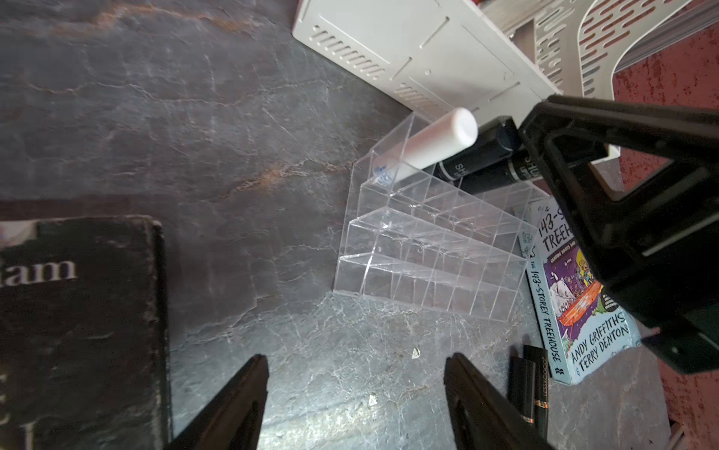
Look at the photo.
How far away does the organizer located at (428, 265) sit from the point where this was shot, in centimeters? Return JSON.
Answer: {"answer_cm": 22.2}
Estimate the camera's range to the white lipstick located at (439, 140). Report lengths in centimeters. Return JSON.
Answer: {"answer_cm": 12.5}
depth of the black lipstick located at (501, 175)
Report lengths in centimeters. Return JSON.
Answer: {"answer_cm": 14.9}
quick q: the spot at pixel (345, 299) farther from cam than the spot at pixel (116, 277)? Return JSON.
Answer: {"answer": true}
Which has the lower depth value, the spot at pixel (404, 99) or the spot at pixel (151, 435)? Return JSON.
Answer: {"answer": "spot at pixel (151, 435)"}
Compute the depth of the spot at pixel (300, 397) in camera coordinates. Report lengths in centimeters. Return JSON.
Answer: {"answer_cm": 15.6}
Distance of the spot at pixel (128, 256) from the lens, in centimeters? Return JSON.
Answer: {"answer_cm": 11.0}
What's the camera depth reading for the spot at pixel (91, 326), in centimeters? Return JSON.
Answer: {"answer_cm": 10.1}
